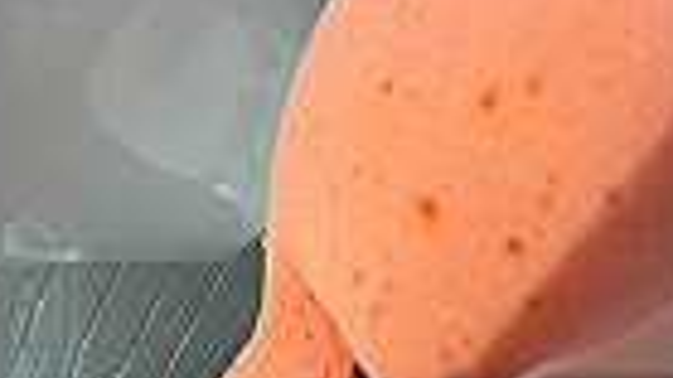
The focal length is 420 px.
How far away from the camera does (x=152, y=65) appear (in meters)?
0.30

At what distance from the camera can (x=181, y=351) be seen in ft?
2.42

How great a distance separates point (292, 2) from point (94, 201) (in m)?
0.23

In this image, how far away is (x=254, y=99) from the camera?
1.137 feet

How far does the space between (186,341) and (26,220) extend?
47.8cm

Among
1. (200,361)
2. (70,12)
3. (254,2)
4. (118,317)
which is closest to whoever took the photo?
(70,12)

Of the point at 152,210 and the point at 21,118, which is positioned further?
the point at 152,210

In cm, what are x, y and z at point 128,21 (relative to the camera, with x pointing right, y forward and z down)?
(-14.0, 27.7, -11.2)

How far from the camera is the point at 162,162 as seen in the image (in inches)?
13.33

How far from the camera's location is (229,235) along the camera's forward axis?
0.42m

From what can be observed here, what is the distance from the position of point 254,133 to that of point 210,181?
0.06m

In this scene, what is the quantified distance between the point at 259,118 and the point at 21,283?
419 millimetres

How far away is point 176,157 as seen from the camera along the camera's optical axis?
34.1 centimetres

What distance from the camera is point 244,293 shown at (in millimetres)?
739

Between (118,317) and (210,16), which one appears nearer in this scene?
(210,16)

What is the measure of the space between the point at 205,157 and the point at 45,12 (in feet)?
0.48

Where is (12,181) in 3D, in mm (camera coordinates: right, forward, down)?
(-235, 296, -5)

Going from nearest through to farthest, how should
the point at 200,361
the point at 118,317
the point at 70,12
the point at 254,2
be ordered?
the point at 70,12 → the point at 254,2 → the point at 118,317 → the point at 200,361

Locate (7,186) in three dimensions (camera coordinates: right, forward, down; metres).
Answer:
(-0.239, 0.297, -0.002)

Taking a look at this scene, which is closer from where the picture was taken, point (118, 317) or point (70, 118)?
point (70, 118)

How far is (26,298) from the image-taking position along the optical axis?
21.30 inches

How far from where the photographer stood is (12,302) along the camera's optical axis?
534 millimetres

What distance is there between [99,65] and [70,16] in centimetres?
3.4
